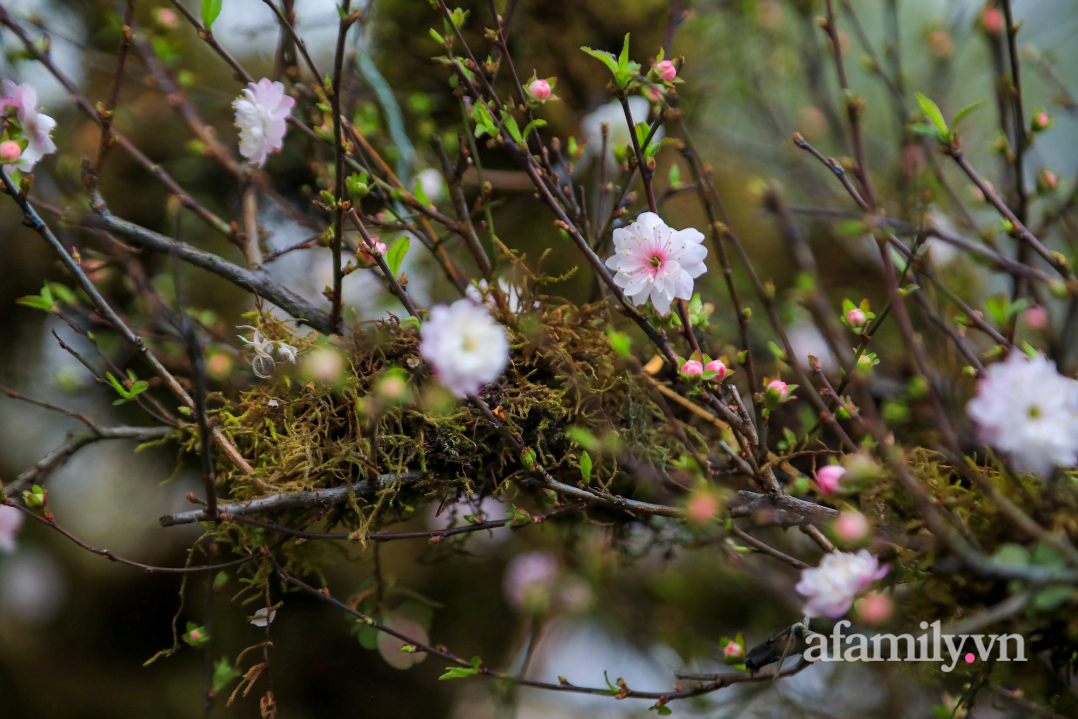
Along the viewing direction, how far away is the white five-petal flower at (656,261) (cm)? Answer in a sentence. The depth of the white five-petal flower at (656,261) is 22.3 centimeters.
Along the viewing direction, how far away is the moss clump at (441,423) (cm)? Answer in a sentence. The depth of the moss clump at (441,423) is 22.8 centimeters.
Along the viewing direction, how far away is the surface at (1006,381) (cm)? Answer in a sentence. The depth of the surface at (1006,381) is 16.8 centimeters.
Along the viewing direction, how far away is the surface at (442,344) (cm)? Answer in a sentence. The depth of the surface at (442,344) is 18.4 centimeters.
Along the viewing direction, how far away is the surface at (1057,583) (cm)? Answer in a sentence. The depth of the surface at (1057,583) is 16.9 centimeters.
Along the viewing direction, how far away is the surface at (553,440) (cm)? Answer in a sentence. The depth of the surface at (553,440) is 24.1 centimeters.
